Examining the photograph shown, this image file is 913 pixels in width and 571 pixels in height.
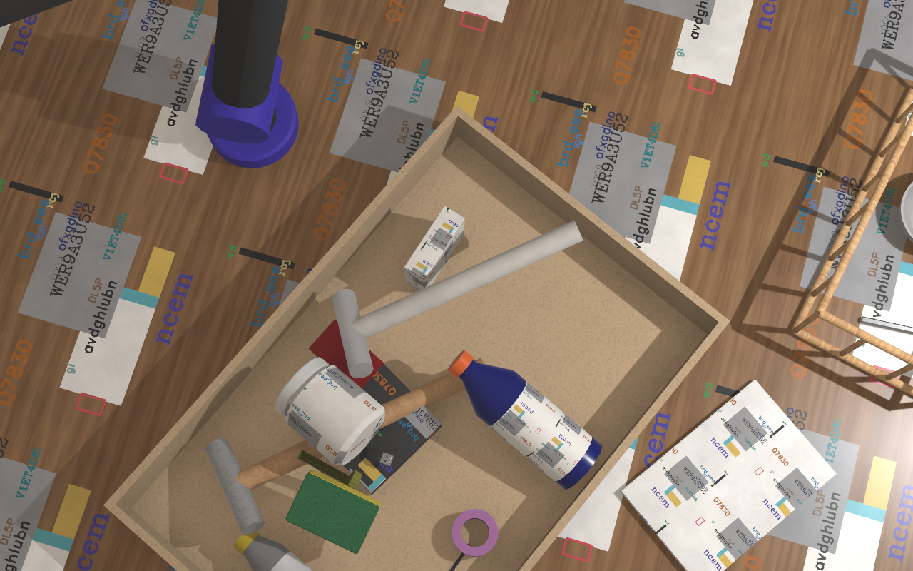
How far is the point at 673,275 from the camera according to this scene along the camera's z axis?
5.120ft

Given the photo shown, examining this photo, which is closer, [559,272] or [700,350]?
[700,350]

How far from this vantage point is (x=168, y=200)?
1580 mm

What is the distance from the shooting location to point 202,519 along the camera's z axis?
149.2 centimetres

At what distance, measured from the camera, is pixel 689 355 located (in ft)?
5.040

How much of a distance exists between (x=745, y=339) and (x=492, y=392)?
32.5 cm

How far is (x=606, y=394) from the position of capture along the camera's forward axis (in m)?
1.526

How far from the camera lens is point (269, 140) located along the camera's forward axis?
1561 mm

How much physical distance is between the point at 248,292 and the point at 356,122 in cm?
24.7

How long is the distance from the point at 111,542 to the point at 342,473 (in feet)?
0.913

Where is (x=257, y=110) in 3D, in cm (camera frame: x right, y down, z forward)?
(-22.1, -19.4, 145.9)

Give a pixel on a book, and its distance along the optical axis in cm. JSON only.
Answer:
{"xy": [728, 482], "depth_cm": 149.6}

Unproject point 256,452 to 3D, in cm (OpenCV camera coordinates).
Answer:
(-23.1, 19.2, 150.9)

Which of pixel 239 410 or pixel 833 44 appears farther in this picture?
pixel 833 44

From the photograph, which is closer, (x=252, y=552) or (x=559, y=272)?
(x=252, y=552)

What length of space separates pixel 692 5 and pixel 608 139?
20.8 centimetres

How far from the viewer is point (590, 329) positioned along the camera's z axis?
1543 millimetres

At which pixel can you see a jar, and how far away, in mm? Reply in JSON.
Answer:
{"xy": [329, 410], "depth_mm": 1395}

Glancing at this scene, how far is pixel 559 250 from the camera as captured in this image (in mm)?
1431
